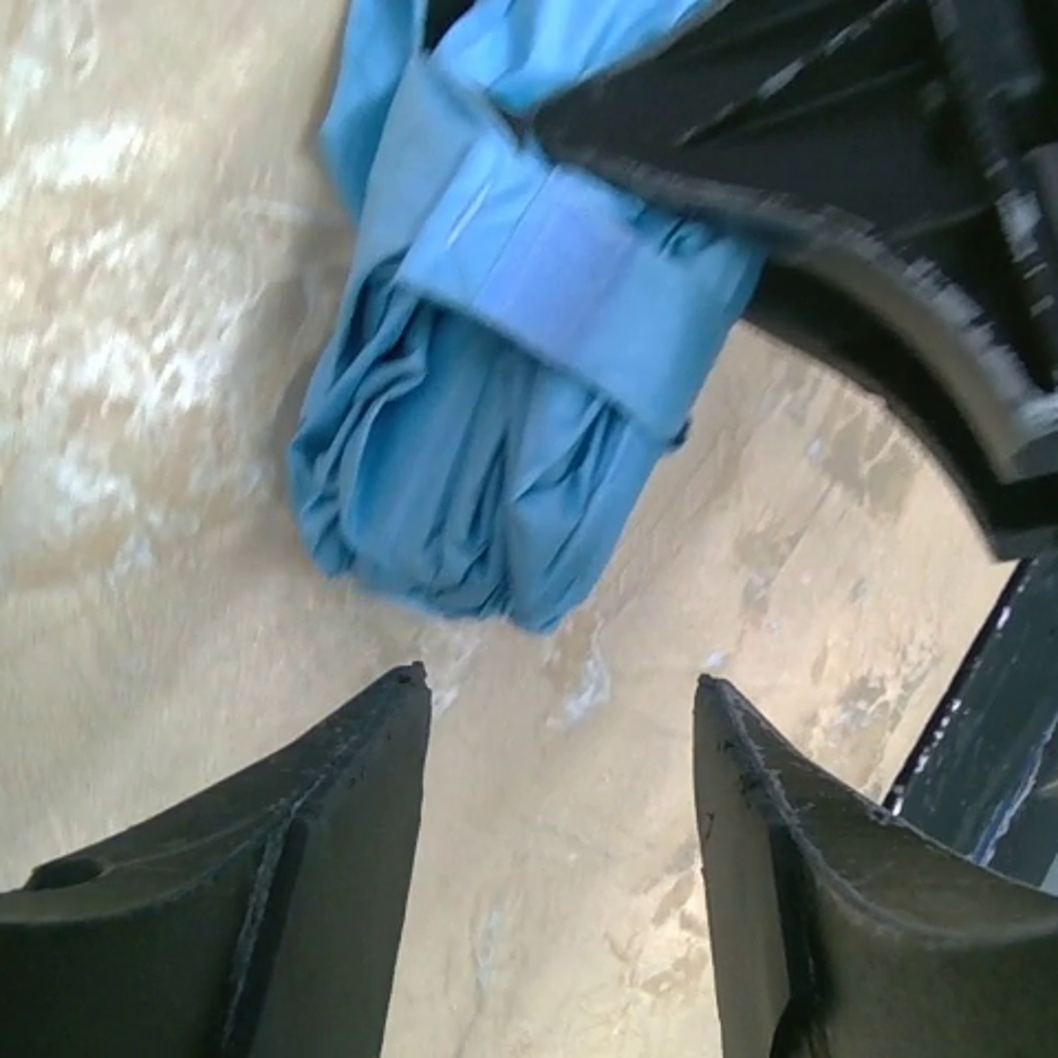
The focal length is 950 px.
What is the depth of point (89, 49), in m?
0.174
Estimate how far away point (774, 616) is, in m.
0.303
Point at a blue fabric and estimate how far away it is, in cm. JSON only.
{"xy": [541, 298], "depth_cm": 16.1}
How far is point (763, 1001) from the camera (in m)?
0.084
